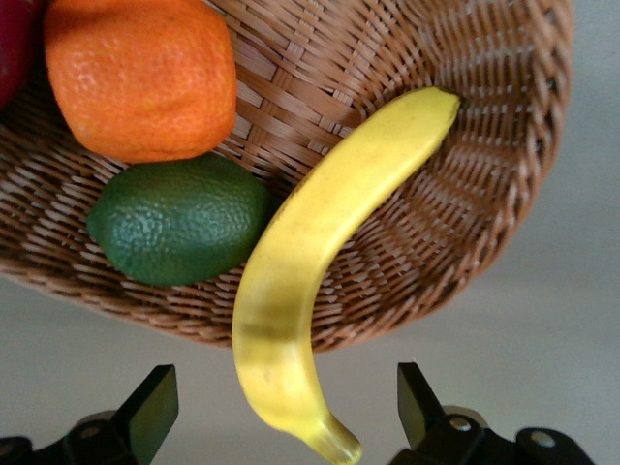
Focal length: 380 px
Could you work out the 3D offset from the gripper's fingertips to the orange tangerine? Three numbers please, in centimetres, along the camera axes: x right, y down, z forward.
-4.8, -11.5, -3.6
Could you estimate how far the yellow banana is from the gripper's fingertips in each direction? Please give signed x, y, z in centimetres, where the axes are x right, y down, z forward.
1.0, -5.1, 0.6
